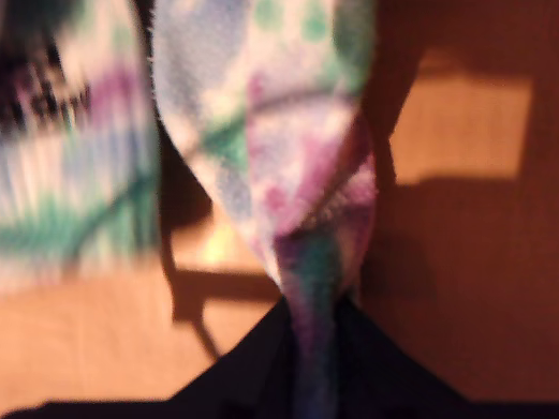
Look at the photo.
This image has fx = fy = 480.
**Determine the distance from the surface at [30, 361] to the blotched pastel sock at [279, 115]. If something is missing from the image, reply "can't see it".**
roughly 11.4 cm

**Range to the surface at [547, 260]?**
roughly 12.6 cm

